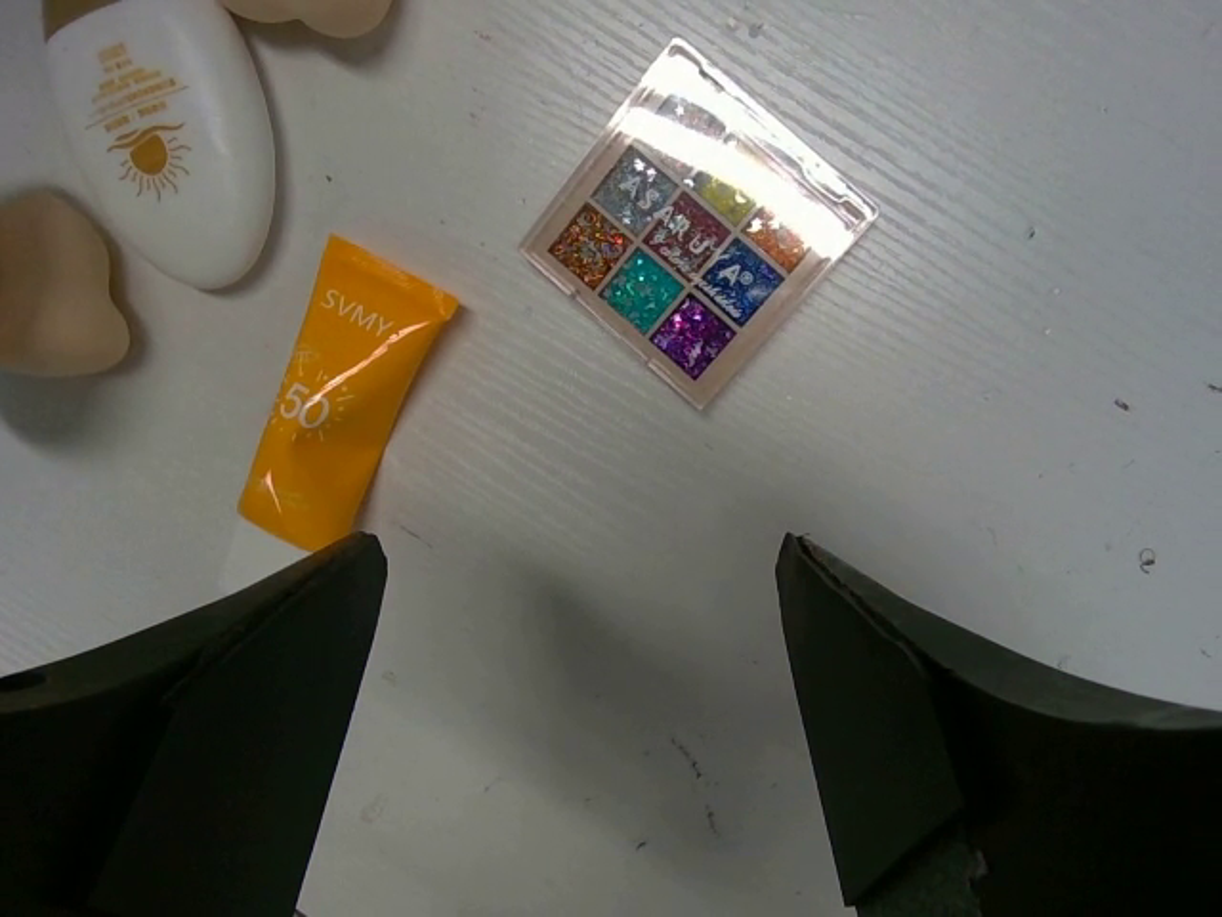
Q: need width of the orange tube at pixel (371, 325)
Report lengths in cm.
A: 3.4
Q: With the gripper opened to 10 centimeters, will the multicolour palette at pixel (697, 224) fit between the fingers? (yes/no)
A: Yes.
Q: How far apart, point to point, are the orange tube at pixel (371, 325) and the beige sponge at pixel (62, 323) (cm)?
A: 9.6
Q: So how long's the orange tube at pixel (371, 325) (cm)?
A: 8.7
